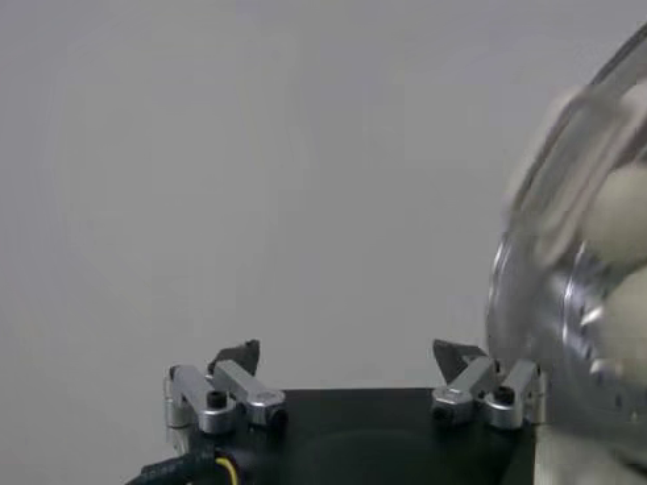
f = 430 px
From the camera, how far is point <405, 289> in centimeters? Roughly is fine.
58
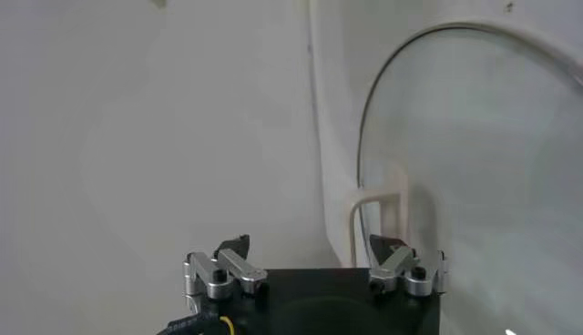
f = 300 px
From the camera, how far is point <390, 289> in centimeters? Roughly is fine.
16
